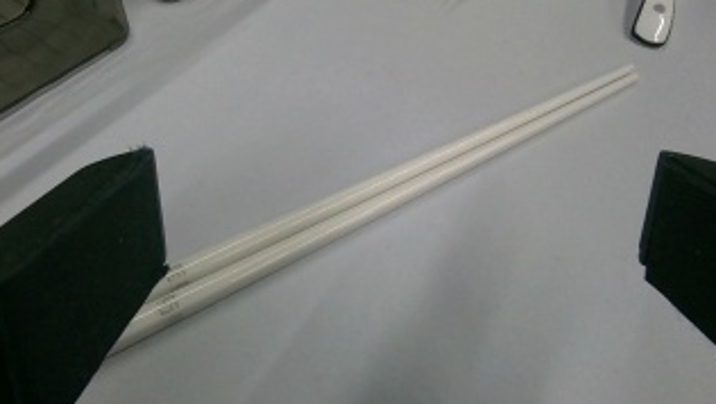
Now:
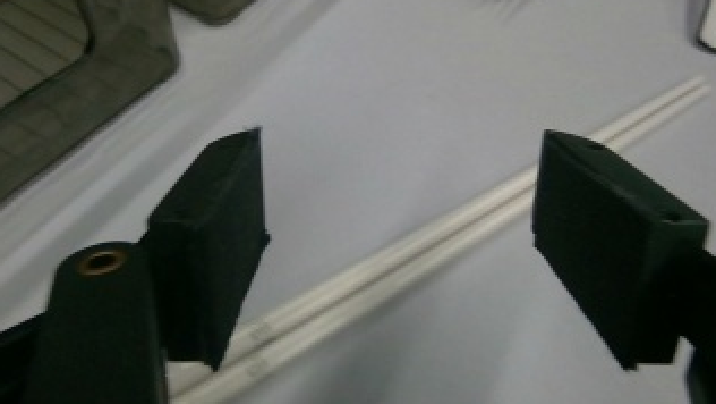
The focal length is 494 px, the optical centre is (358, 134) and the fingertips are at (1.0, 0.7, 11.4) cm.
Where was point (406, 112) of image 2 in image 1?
[347, 87]
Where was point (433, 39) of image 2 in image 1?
[380, 23]
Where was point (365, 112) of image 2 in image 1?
[307, 85]
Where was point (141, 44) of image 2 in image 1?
[89, 12]
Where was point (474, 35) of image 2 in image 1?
[420, 20]
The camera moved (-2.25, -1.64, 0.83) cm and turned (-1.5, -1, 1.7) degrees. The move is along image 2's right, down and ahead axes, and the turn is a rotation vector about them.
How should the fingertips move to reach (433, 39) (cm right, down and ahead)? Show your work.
Match in image 1: (380, 23)
Lens distortion: small
Corrected for the turn = (380, 23) rotated by (1.5, 1, -1.7) degrees = (385, 8)
Parallax in x = 385 - 433 = -48 px
Pixels from centre = 385 - 358 = 27 px
Depth = (focal length * move right - pixels from centre * move ahead) / parallax = (494 * (-2.25) - 27 * 0.83) / (-48) = (-1111.5 - 22.41) / (-48) = -1133.91 / (-48) = 23.6 cm
Right of the camera = (x - centre x) * depth / focal length = (433 - 358) * 23.6 / 494 = 3.6 cm
Down from the camera = (y - centre y) * depth / focal length = (39 - 134) * 23.6 / 494 = -4.5 cm
Offset = (right, down, depth) - fingertips = (3.6, -4.5, 23.6) - (1.0, 0.7, 11.4) = (2.6, -5.2, 12.2) cm
Between the fingers? no
